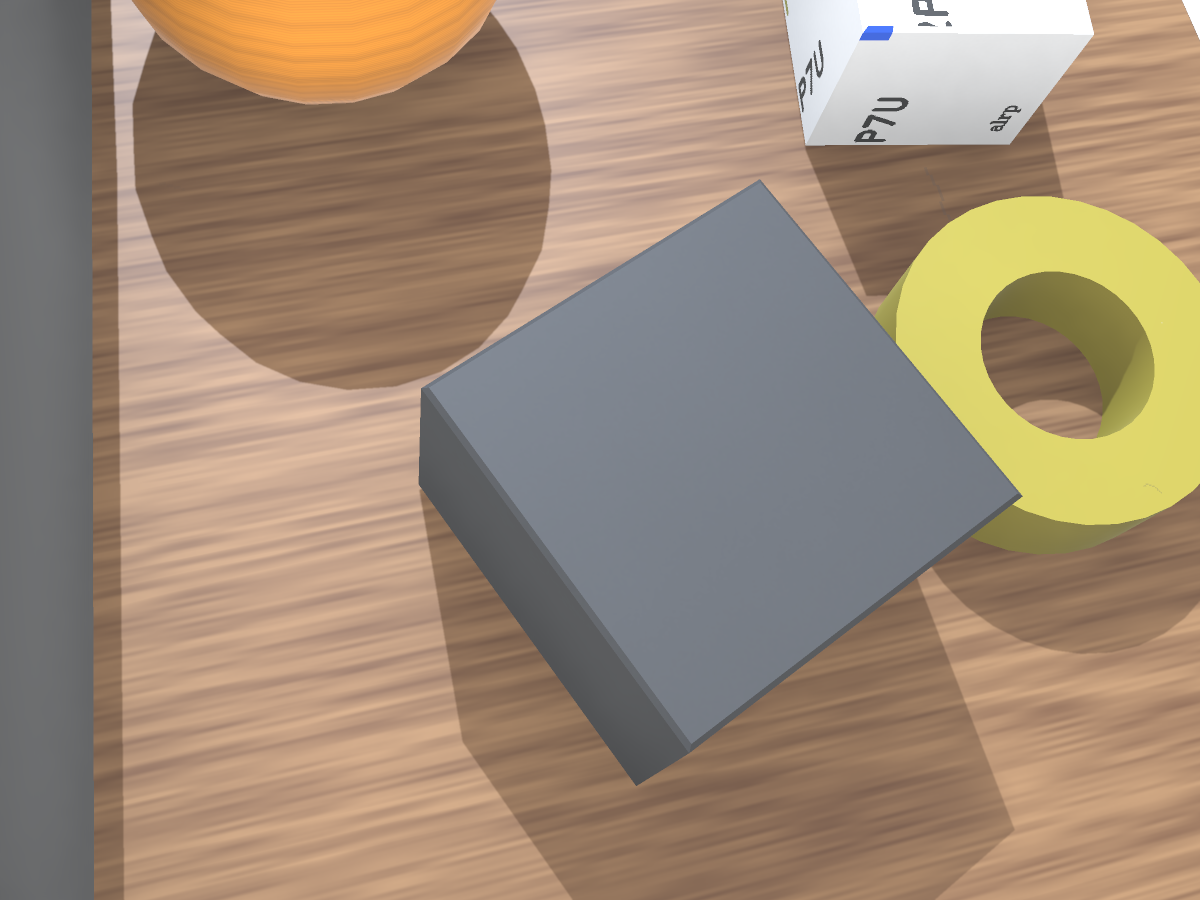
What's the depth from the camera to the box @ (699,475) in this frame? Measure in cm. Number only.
19.1

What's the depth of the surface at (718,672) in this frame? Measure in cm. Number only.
18.2

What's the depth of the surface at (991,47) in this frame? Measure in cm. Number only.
24.0

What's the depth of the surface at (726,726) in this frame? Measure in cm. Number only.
22.6

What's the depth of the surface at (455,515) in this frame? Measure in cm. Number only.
22.0

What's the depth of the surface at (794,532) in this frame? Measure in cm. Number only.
19.0

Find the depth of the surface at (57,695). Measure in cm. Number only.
19.1

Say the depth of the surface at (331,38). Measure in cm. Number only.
21.3

